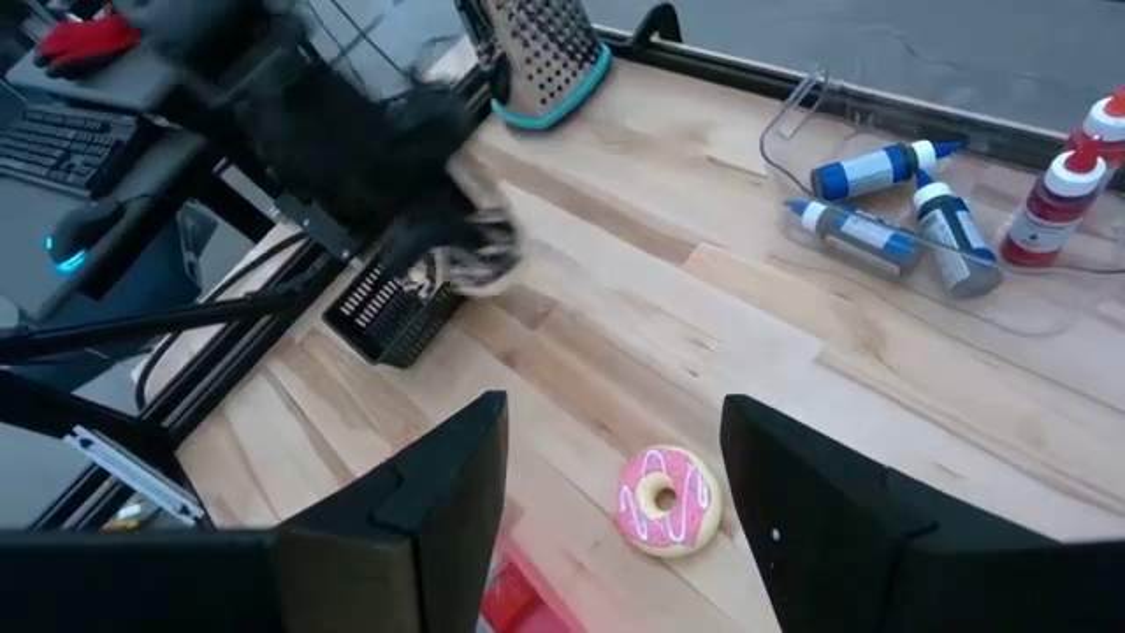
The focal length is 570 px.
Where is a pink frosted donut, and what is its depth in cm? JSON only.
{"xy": [670, 530], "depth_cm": 41.5}
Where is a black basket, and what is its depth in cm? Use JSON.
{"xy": [389, 322], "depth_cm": 62.6}
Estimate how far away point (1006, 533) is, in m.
0.059
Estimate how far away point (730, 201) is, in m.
0.573
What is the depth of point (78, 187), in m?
0.913
